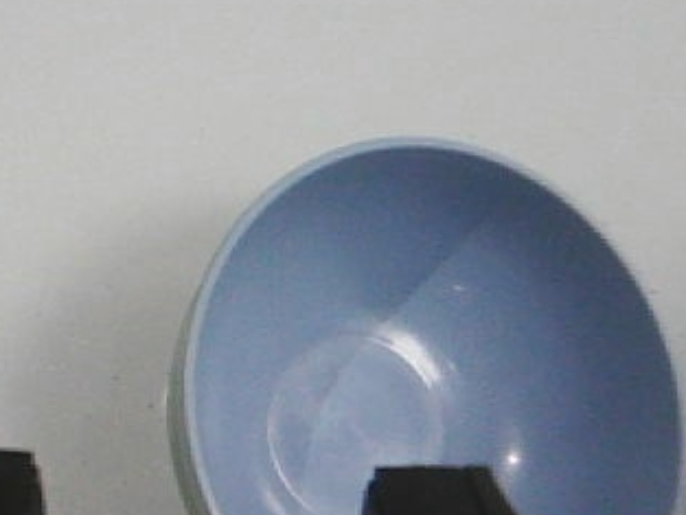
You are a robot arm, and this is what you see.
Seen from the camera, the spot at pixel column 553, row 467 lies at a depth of 12 in.
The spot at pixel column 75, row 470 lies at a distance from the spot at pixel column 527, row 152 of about 7 in.
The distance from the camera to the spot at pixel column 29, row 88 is 13 in.
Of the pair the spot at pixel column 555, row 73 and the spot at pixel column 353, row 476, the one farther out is the spot at pixel column 555, row 73.
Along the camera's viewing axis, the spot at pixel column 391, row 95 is 14 in out.
